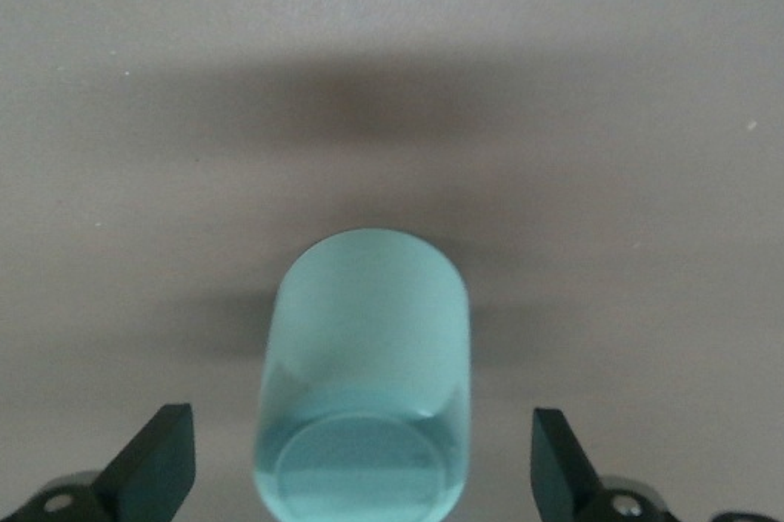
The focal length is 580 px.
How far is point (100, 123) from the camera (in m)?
0.196
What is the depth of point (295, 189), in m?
0.206
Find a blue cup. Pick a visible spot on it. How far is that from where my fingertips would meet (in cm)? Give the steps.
Where the fingertips would meet: pixel (369, 421), depth ≈ 16.4 cm
Blue cup: pixel (362, 447), depth ≈ 14.0 cm
Ahead = object depth - fingertip depth = 14.0 - 16.4 = -2.4 cm
Right of the fingertips ≈ 0.0 cm
Down from the fingertips ≈ -0.2 cm
Total distance = √(ahead² + right² + down²) = √((-2.4)² + 0.0² + (-0.2)²) = 2.4 cm
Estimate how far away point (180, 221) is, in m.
0.209
